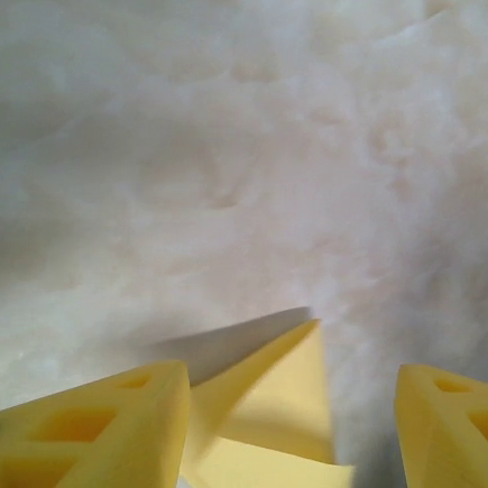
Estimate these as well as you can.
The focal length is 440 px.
Would you say the paper seen at column 260, row 421 is less than 14 cm from the gripper's fingertips? Answer: yes
